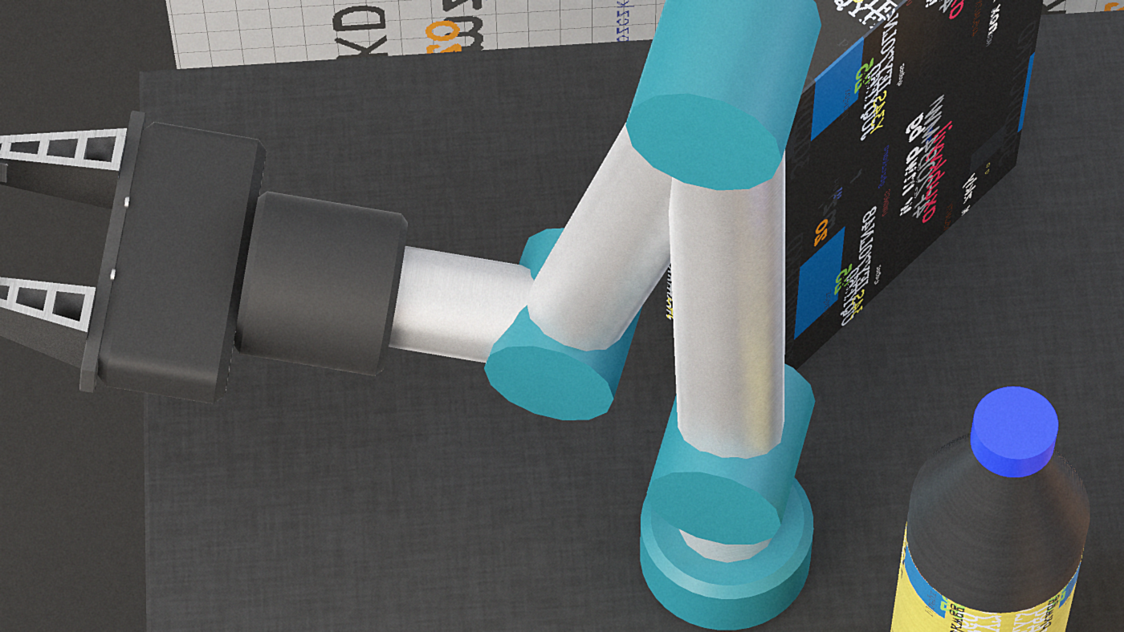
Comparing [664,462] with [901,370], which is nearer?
[664,462]

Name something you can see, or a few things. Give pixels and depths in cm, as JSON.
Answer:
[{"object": "bottle", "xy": [994, 526], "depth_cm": 135.2}]

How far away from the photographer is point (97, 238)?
2636 millimetres

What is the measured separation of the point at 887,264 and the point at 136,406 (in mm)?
1070

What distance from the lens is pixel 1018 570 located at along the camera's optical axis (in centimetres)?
136.1

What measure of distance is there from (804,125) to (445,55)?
0.965ft

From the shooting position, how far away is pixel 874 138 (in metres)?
1.484

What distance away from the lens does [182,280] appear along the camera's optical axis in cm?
146.8

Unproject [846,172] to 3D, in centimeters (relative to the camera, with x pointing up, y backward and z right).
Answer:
(5.7, -148.4, 11.3)

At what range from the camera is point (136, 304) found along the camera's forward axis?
1.460m

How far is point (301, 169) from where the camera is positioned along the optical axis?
1.639 m

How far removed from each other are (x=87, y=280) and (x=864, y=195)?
47.00 inches

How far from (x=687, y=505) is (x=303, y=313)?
6.60 inches

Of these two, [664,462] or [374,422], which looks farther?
[374,422]

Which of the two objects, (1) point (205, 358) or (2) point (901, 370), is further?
(2) point (901, 370)

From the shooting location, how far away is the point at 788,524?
1.502 meters

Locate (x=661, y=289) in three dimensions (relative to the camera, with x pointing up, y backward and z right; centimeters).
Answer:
(1.1, -160.4, 4.3)

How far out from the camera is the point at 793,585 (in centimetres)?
150.6
